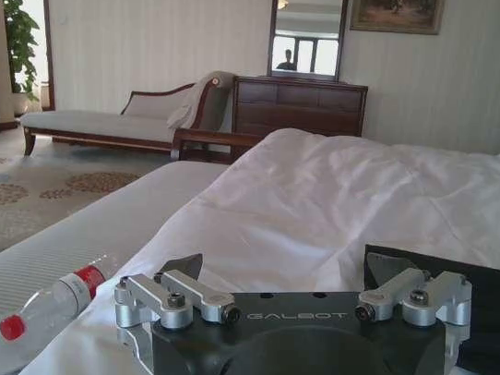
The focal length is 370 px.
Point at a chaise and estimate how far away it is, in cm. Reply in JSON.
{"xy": [147, 124], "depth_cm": 331.2}
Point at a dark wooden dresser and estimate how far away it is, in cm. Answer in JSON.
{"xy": [269, 103], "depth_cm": 318.5}
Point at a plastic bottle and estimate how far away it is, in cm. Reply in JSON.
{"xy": [68, 297], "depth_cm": 56.4}
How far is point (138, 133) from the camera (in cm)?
309.2
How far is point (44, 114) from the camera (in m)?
3.303
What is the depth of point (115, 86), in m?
3.817
